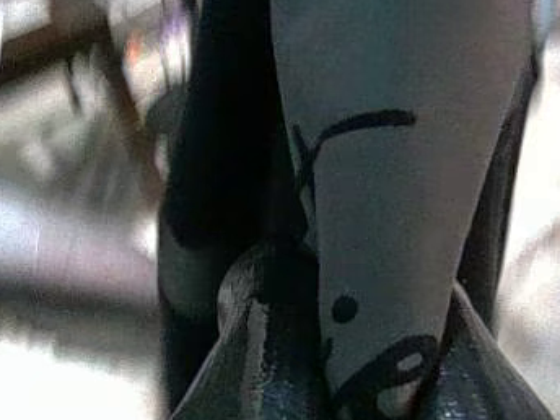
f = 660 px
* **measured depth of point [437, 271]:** 6.2 centimeters.
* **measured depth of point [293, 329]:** 6.4 centimeters.
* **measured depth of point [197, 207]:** 10.2 centimeters.
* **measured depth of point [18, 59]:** 95.3 centimeters.
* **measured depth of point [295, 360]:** 6.2 centimeters.
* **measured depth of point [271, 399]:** 5.8 centimeters.
